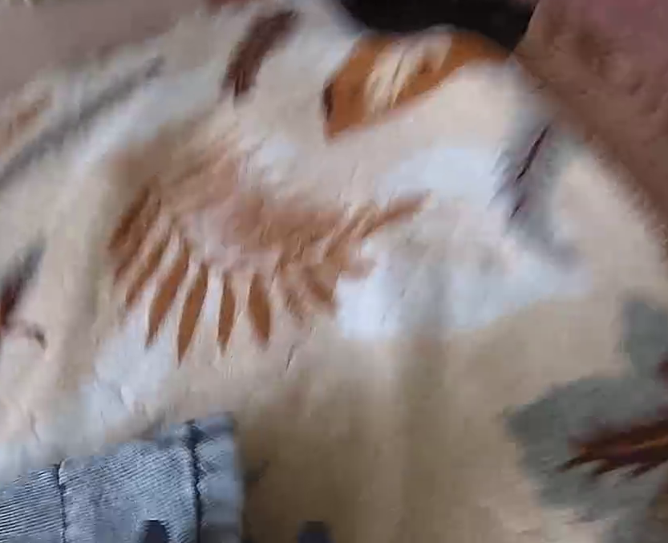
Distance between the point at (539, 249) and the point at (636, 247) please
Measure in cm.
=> 5.5 cm.
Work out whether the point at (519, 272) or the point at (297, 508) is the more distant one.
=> The point at (519, 272).
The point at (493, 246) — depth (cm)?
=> 21.4 cm.
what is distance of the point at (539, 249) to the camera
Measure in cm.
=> 21.1 cm.
